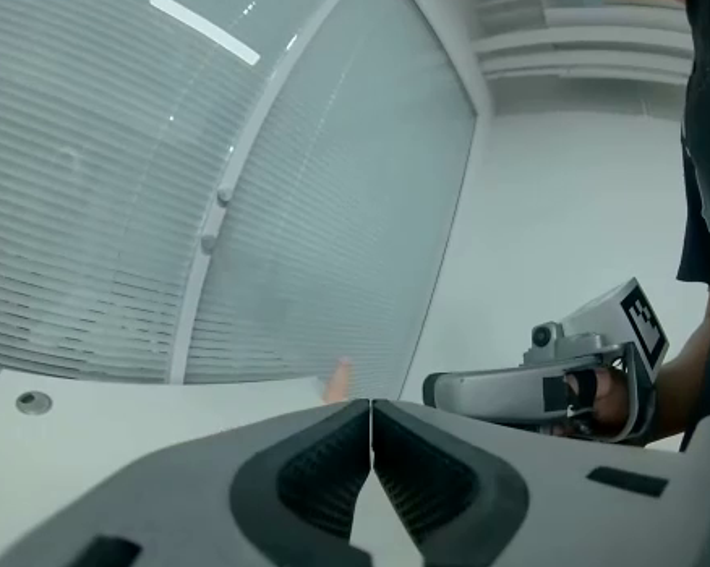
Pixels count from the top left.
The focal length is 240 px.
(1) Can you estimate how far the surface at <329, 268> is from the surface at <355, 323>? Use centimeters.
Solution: 25.0 centimeters.
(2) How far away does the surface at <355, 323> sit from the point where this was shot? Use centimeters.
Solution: 89.0 centimeters.
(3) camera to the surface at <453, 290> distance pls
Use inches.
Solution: 48.3 inches.
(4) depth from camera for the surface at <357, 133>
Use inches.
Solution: 28.0 inches.
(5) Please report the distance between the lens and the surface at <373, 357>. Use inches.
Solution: 40.0 inches.
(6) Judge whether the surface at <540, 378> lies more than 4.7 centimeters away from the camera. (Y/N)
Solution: Y.
